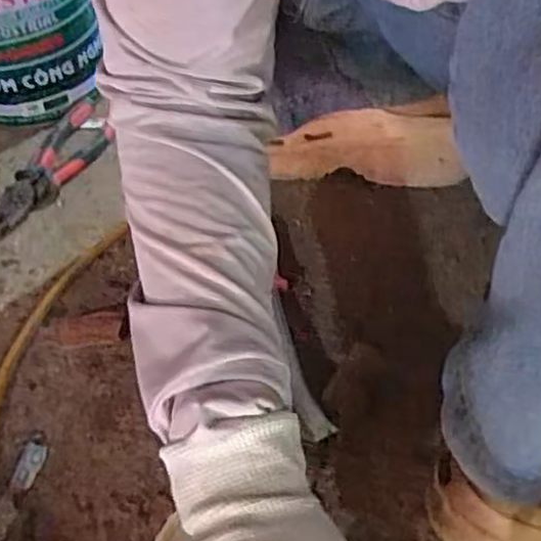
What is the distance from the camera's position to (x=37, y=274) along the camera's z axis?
1.980 ft

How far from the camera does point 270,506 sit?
0.289 meters

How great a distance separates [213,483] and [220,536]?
0.021m

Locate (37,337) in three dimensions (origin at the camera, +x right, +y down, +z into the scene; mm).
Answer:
(-182, 52, 563)

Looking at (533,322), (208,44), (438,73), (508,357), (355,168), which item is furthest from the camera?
(355,168)

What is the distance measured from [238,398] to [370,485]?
0.220m

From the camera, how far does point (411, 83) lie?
1.773ft

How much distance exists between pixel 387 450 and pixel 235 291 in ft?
0.744

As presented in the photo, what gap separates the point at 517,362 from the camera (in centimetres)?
27.8

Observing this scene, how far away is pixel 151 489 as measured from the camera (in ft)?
1.600

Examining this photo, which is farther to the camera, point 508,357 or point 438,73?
point 438,73

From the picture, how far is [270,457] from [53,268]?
1.200ft

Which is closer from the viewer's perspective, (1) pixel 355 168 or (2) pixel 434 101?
(2) pixel 434 101

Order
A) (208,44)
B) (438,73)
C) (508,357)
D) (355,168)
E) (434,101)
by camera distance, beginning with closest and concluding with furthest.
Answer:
(508,357)
(208,44)
(438,73)
(434,101)
(355,168)

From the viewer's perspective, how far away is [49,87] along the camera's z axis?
69.3 cm

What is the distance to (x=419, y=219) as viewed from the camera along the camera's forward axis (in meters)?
0.618

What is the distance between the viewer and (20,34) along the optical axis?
64.5 cm

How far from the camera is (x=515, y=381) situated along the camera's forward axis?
0.285m

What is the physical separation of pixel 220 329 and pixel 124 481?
225 millimetres

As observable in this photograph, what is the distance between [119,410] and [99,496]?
6.2 centimetres

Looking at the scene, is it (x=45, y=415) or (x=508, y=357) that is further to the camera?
(x=45, y=415)

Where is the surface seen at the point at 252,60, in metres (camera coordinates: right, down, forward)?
(-0.010, -0.109, 0.371)

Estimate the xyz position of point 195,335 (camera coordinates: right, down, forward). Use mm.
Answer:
(-33, 29, 317)
